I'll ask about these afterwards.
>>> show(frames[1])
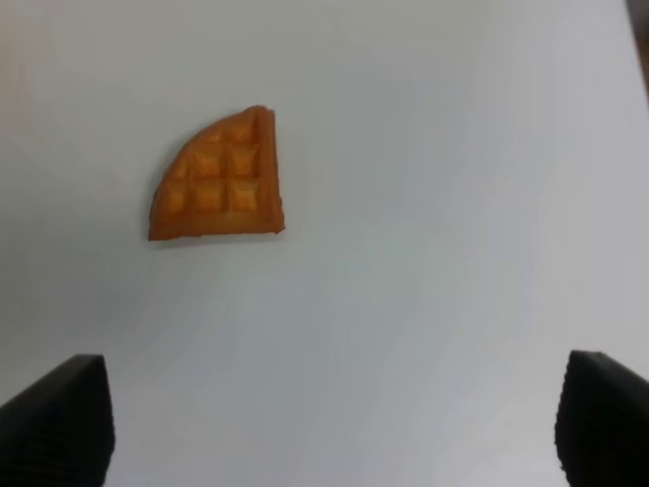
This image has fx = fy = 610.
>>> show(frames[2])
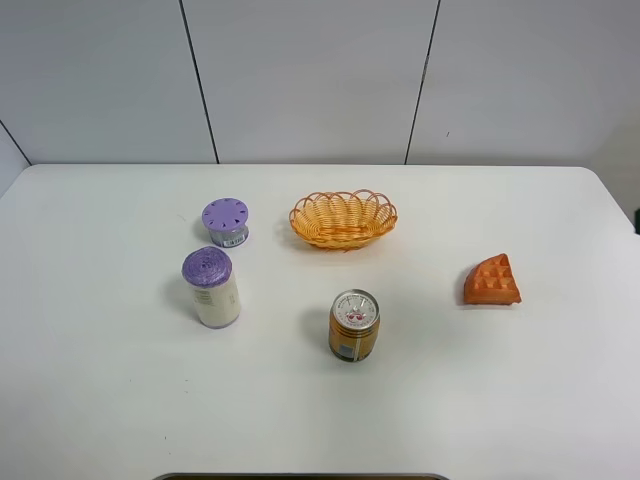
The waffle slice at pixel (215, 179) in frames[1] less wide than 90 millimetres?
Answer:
yes
